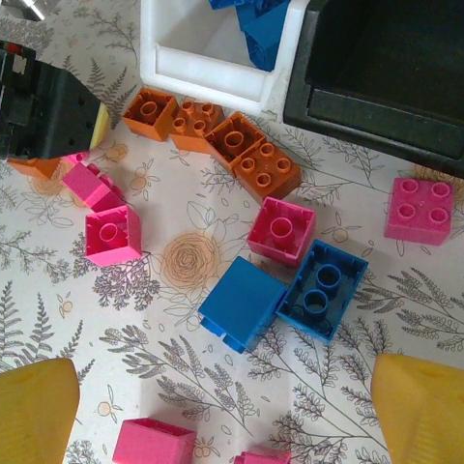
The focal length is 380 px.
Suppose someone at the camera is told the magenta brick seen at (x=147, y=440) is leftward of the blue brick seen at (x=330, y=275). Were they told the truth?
yes

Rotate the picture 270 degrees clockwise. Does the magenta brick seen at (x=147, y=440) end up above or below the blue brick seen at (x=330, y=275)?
below

